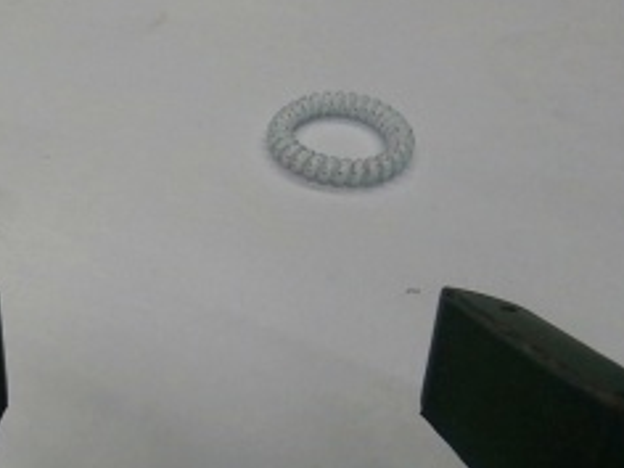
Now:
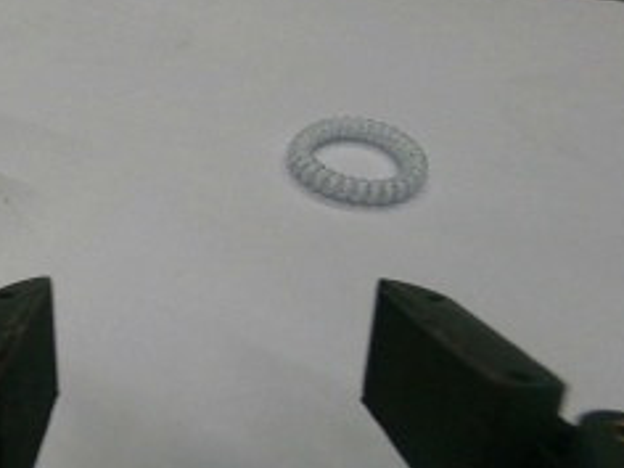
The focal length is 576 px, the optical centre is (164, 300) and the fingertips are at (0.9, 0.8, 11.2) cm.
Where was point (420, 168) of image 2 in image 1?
[406, 143]
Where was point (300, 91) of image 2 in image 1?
[278, 66]
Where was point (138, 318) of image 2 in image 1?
[114, 323]
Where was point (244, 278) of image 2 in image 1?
[225, 273]
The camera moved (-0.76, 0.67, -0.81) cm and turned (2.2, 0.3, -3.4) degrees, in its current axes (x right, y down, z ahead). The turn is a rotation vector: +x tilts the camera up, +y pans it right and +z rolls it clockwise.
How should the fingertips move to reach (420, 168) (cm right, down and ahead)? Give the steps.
In image 1: (406, 143)
Lens distortion: small
Without the rotation = (406, 143) rotated by (-2.2, -0.3, 3.4) degrees = (408, 181)
Parallax in y = 181 - 168 = 13 px
Pixels from centre = 181 - 300 = -119 px
Depth = (focal length * move down - pixels from centre * move ahead) / parallax = (576 * 0.67 - (-119) * (-0.81)) / 13 = (385.92 - 96.39) / 13 = 289.53 / 13 = 22.3 cm
Right of the camera = (x - centre x) * depth / focal length = (420 - 164) * 22.3 / 576 = 9.9 cm
Down from the camera = (y - centre y) * depth / focal length = (168 - 300) * 22.3 / 576 = -5.1 cm
From the fingertips = (right, down, depth) - fingertips = (9.9, -5.1, 22.3) - (0.9, 0.8, 11.2) = (9.0, -5.9, 11.1) cm
Is that point where the fingertips would close? no
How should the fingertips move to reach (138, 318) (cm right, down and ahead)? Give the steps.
In image 1: (114, 323)
Lens distortion: small
Without the rotation = (114, 323) rotated by (-2.2, -0.3, 3.4) degrees = (109, 342)
Parallax in x = 109 - 138 = -29 px
Pixels from centre = 109 - 164 = -55 px
Depth = (focal length * move right - pixels from centre * move ahead) / parallax = (576 * (-0.76) - (-55) * (-0.81)) / (-29) = (-437.76 - 44.55) / (-29) = -482.31 / (-29) = 16.6 cm
Right of the camera = (x - centre x) * depth / focal length = (138 - 164) * 16.6 / 576 = -0.7 cm
Down from the camera = (y - centre y) * depth / focal length = (318 - 300) * 16.6 / 576 = 0.5 cm
From the fingertips = (right, down, depth) - fingertips = (-0.7, 0.5, 16.6) - (0.9, 0.8, 11.2) = (-1.6, -0.3, 5.4) cm
Is that point where the fingertips would close? no
